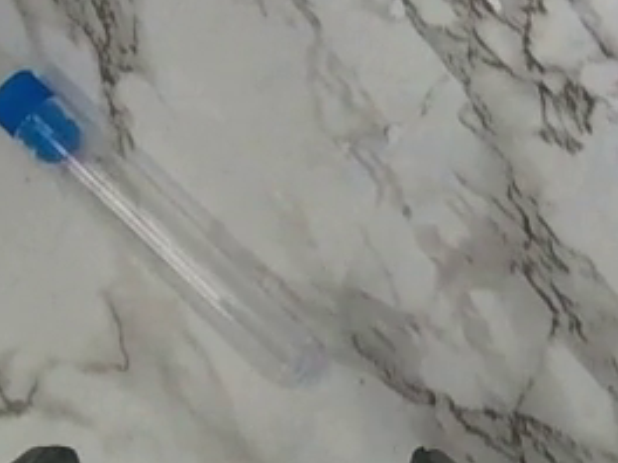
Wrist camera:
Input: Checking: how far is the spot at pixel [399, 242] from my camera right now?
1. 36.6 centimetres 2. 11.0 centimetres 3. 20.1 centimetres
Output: 3. 20.1 centimetres
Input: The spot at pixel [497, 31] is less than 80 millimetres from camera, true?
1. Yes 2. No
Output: 2. No
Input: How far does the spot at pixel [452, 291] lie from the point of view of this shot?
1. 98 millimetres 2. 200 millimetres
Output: 2. 200 millimetres
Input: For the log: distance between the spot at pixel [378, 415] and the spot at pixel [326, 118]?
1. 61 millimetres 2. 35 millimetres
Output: 1. 61 millimetres
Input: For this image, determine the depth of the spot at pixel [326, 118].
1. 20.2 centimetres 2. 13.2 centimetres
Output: 1. 20.2 centimetres
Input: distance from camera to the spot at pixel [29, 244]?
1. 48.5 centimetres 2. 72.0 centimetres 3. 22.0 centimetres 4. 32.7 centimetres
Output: 3. 22.0 centimetres
